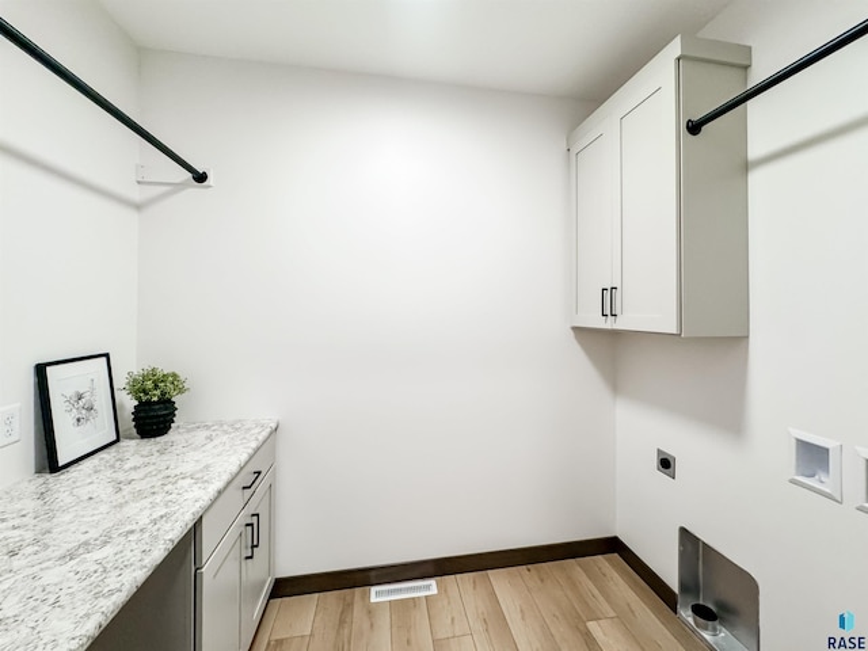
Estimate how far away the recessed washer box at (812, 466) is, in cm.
120.7
